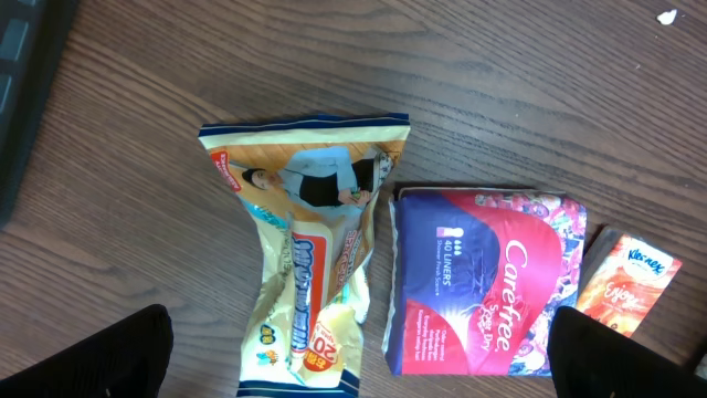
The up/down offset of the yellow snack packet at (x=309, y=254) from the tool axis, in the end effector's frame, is 4.9cm down.
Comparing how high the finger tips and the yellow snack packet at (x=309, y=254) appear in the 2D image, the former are lower.
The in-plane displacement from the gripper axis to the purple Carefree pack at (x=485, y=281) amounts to 8.4cm right and 7.4cm down.
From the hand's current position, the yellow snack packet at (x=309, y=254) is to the left.
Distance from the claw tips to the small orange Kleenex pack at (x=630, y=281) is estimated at 26.5cm.
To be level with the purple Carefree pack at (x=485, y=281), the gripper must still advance 11.1cm.
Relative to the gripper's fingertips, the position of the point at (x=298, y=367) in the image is lower.
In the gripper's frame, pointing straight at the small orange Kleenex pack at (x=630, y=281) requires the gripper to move down.
